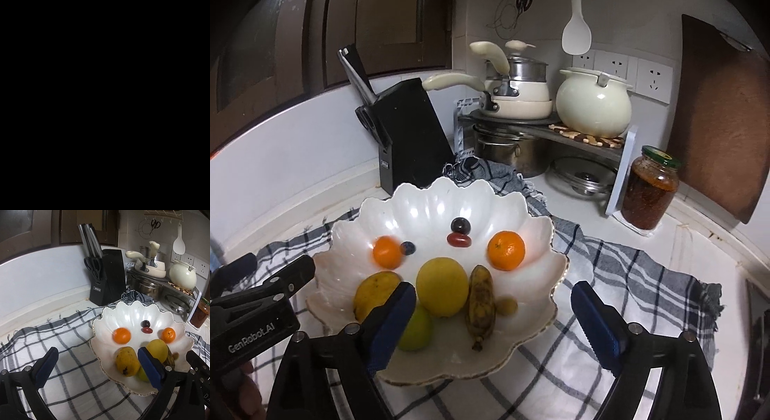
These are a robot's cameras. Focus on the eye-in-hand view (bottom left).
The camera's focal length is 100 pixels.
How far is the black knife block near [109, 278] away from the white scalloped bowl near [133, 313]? 0.154 meters
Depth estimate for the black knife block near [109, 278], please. 0.347 meters
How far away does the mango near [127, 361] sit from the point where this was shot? 0.177 meters
